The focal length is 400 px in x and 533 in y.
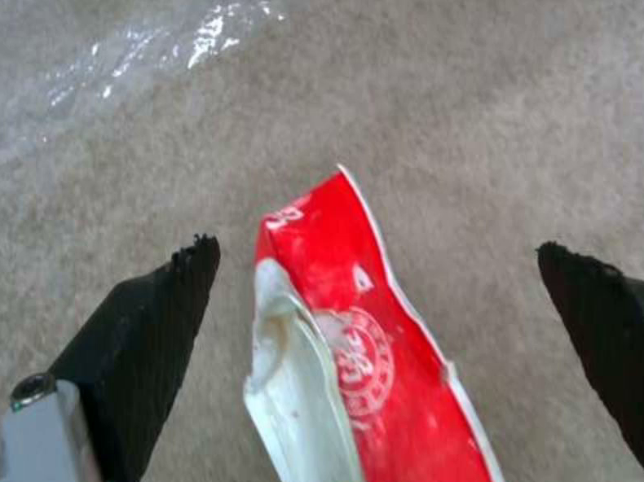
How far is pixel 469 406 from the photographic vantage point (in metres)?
0.185

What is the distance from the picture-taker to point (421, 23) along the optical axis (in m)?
0.286

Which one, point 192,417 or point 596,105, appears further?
point 596,105

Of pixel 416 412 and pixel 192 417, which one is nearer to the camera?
pixel 416 412

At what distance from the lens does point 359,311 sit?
0.194 m

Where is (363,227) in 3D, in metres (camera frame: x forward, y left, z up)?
(0.213, -0.023, 0.005)

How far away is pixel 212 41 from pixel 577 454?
303 millimetres

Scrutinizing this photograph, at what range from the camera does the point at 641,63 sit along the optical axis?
26.4 centimetres

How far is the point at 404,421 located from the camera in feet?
0.582

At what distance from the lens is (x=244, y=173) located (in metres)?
0.260

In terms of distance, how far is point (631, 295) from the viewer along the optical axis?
0.274ft

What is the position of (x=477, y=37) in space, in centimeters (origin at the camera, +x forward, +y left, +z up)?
(27.9, -11.2, 11.0)

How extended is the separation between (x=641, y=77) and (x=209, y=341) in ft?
1.031

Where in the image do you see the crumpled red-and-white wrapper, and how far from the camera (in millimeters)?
(381, 350), 188 millimeters

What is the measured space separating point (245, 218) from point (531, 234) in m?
0.175

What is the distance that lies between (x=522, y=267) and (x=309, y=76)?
0.169 meters

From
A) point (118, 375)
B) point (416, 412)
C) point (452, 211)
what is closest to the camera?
point (118, 375)

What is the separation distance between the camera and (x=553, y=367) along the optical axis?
0.210m
